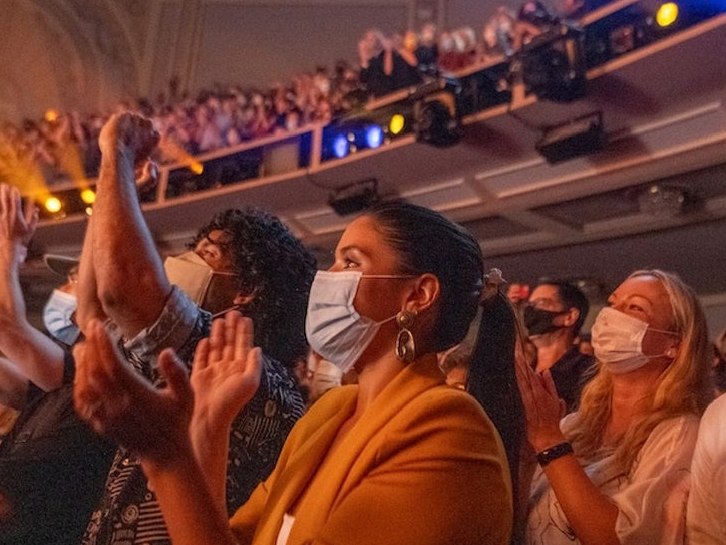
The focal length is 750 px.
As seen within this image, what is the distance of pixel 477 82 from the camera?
5385mm

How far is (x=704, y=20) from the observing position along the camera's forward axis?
422cm

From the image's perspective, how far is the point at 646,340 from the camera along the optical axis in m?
1.91

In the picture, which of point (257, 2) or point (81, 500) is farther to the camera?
point (257, 2)

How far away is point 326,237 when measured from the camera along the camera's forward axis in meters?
7.03

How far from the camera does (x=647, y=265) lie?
21.0 feet

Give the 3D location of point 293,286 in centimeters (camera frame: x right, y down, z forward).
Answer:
(-16, 3, 177)

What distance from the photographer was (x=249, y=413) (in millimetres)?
1504

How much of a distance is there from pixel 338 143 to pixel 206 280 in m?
4.82

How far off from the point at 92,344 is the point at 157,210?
7.04 metres

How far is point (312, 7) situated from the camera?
1149 cm

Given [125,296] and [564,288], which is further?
[564,288]

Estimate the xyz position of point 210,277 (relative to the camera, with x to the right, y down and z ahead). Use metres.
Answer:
(-0.35, 0.01, 1.73)

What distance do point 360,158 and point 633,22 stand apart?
230 cm

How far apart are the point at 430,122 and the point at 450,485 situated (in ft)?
14.9

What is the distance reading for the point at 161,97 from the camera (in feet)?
36.4

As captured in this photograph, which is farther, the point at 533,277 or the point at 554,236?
the point at 533,277

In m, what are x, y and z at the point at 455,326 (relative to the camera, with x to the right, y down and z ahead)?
(0.16, 0.09, 1.30)

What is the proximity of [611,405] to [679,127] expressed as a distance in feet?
10.9

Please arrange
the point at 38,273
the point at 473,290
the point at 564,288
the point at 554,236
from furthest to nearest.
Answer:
the point at 38,273 > the point at 554,236 > the point at 564,288 > the point at 473,290

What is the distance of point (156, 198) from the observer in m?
7.70

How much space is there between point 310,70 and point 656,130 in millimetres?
7212

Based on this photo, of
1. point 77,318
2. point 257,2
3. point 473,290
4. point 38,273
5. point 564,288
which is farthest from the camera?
point 257,2
